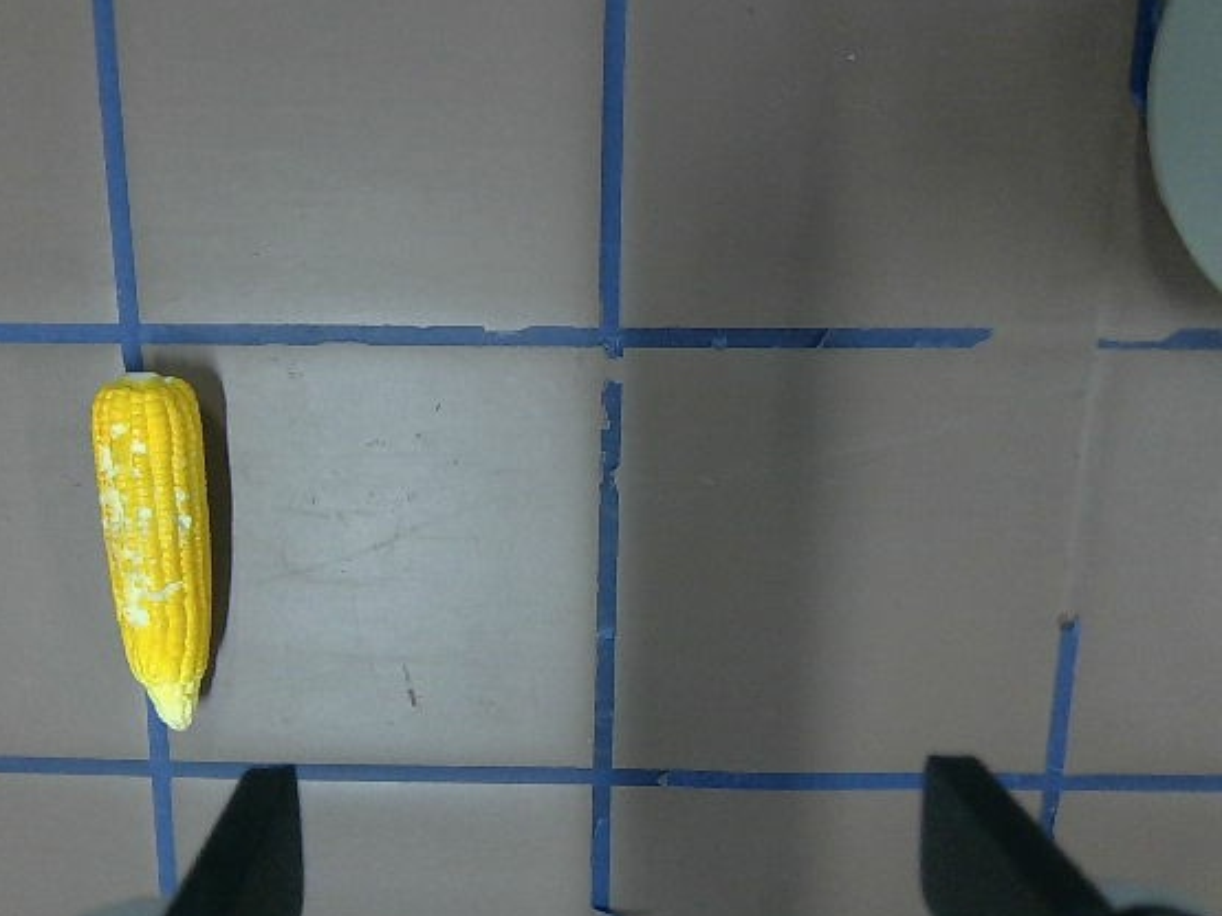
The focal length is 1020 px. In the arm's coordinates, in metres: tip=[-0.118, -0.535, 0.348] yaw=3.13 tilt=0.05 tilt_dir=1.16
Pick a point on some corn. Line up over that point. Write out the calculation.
Corn: at (148, 439)
Where the gripper would land: (566, 424)
Gap right in the image ≈ -0.190 m
Gap up in the image ≈ 0.005 m
Image right, in the arm's axes = (cos(yaw), sin(yaw)) = (cos(3.13), sin(3.13)) = (-1.000, 0.012)
Image up, in the arm's axes = (-sin(yaw), cos(yaw)) = (-0.012, -1.000)
Move = gap right × image right + gap up × image up = -0.190 × (-1.000, 0.012) + 0.005 × (-0.012, -1.000) = (0.190, -0.007) m
Goal = tip + move = (-0.118, -0.535) + (0.190, -0.007) = (0.072, -0.542) m
Distance to move = √(0.190² + (-0.007)²) = 0.190 m
Lined up to begin with (within 0.02 m)? 0.190 ≥ 0.02, so no
